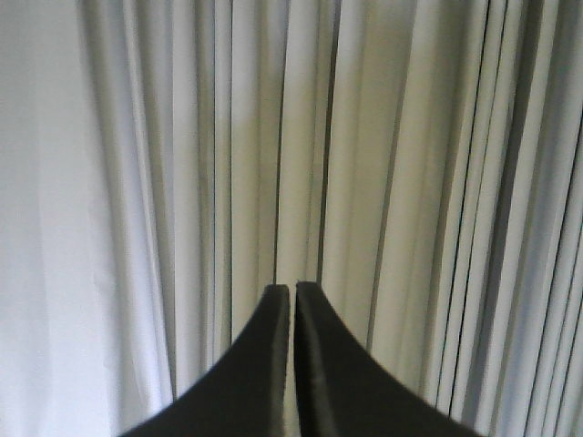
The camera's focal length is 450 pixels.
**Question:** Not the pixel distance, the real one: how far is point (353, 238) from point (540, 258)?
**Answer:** 431 millimetres.

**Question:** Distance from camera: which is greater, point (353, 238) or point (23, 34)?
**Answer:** Point (353, 238).

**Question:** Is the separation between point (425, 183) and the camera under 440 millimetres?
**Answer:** No.

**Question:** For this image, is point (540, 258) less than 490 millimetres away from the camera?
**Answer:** No.

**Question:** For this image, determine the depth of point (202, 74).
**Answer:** 964 millimetres.

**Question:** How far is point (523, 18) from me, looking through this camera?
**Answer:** 927 millimetres.

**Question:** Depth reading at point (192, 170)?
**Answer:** 1000 millimetres.

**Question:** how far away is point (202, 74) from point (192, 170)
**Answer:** 208 millimetres.

